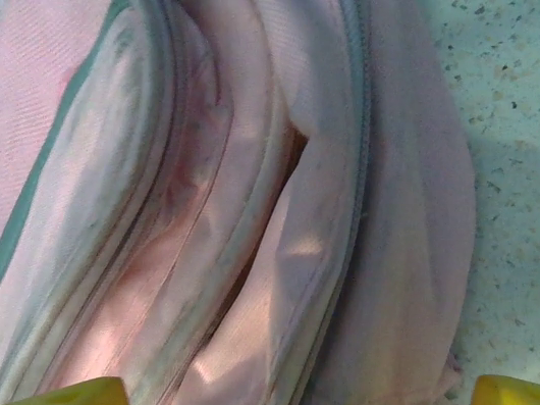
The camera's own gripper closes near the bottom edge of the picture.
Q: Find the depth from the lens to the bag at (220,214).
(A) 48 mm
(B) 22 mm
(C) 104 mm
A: (C)
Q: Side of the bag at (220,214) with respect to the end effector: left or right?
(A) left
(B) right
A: (A)
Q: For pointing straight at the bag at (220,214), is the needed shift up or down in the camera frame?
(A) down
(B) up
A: (B)
